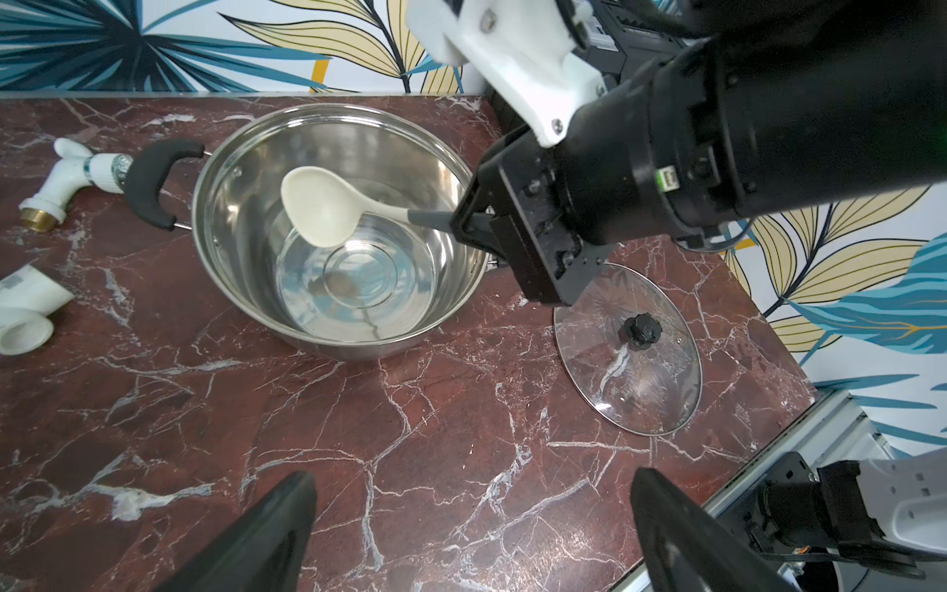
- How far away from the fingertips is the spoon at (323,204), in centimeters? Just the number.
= 31.7
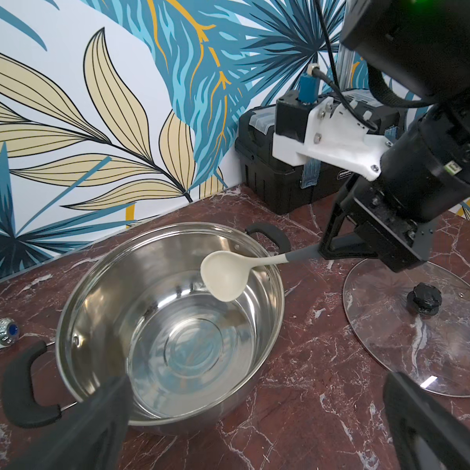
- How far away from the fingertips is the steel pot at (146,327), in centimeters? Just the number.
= 37.3
